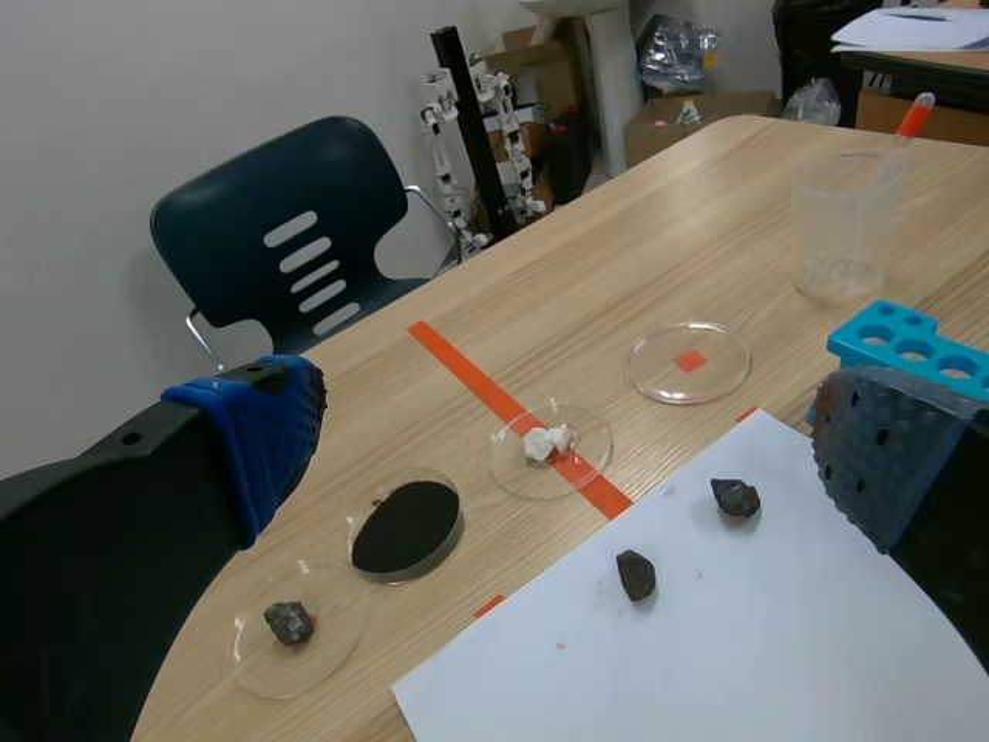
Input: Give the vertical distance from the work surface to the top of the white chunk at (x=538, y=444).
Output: 1.5 cm.
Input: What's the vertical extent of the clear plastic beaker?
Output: 8.9 cm.
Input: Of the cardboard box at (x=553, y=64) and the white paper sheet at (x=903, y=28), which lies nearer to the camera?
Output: The white paper sheet.
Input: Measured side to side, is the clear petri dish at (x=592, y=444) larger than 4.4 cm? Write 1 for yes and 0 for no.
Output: 1
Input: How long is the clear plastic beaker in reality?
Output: 12.3 cm.
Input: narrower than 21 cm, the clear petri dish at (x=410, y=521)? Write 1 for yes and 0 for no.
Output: 1
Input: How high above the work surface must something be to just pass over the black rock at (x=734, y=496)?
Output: 1.8 cm.
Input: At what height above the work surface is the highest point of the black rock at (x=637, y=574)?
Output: 2.0 cm.
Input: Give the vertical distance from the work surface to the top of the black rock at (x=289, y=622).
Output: 2.5 cm.
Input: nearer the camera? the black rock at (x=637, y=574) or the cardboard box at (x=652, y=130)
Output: The black rock.
